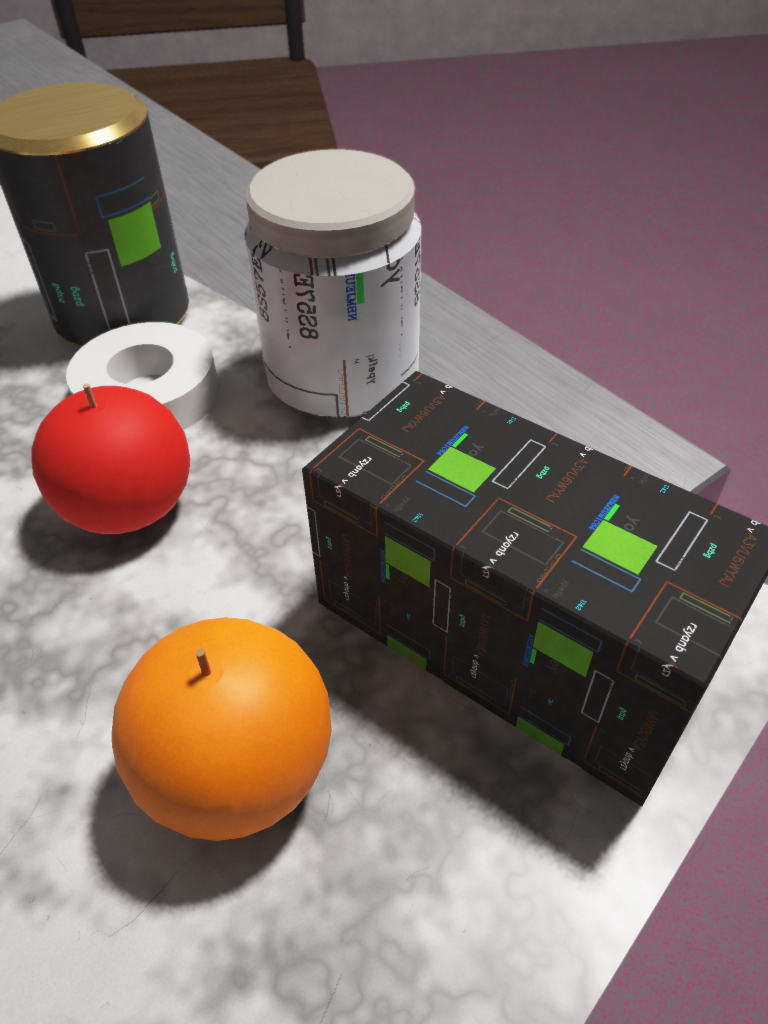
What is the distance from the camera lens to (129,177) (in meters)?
0.370

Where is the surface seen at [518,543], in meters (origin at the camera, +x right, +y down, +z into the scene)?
(0.039, 0.009, 0.235)

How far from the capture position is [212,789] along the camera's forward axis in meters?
0.215

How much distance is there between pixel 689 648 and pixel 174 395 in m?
0.255

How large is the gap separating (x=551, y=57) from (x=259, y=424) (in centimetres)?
285.8

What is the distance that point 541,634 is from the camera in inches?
9.17

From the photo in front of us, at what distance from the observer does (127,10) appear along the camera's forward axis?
1.369 meters

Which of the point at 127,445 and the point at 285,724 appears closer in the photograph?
the point at 285,724

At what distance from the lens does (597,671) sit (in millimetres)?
227

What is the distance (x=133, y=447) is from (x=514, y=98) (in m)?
2.579

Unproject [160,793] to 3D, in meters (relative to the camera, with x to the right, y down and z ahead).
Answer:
(-0.060, 0.076, 0.218)

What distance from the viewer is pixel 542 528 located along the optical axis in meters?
0.239

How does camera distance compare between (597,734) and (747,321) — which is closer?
(597,734)

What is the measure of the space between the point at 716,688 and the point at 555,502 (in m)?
0.100

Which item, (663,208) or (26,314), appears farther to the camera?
(663,208)

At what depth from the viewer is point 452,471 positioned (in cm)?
25.6

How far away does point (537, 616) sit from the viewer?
22.9 cm
